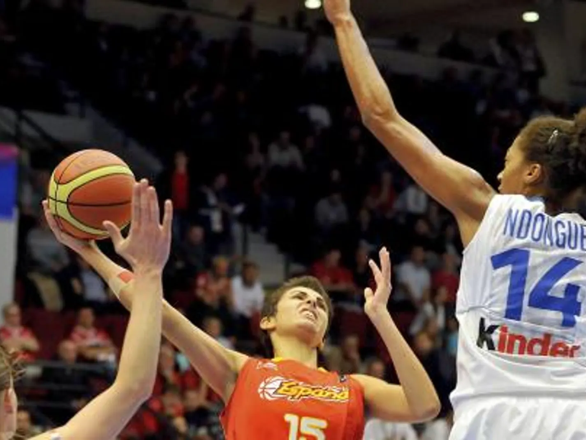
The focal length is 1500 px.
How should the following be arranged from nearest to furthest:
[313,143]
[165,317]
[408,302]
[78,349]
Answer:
[165,317]
[78,349]
[408,302]
[313,143]

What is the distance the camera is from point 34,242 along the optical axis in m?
15.1

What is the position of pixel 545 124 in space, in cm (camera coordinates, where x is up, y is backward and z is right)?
(28, -435, 73)

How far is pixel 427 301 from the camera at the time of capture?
53.3ft

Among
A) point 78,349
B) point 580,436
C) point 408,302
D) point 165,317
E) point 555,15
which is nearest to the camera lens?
point 580,436

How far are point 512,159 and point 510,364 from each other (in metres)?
0.61

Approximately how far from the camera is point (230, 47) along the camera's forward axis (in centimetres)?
2024

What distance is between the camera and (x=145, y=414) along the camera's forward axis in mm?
12309

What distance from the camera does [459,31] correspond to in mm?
26169

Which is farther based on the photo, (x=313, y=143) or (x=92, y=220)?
(x=313, y=143)

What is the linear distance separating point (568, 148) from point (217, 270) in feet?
35.1

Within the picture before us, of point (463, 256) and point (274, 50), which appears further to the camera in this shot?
point (274, 50)

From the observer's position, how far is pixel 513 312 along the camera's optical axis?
4221 mm

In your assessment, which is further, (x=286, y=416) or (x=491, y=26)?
(x=491, y=26)

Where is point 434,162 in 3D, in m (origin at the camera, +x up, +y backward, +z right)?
(0.16, -4.25, 0.40)

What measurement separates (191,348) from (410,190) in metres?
14.7

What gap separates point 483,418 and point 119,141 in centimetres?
1446

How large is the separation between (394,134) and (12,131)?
12860 millimetres

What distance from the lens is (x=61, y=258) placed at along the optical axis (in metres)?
15.4

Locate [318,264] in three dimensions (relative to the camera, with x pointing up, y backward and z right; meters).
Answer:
(-0.49, -16.78, 0.29)

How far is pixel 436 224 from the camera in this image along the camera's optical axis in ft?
62.4

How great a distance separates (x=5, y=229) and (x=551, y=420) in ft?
32.2

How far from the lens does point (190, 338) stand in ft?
16.7
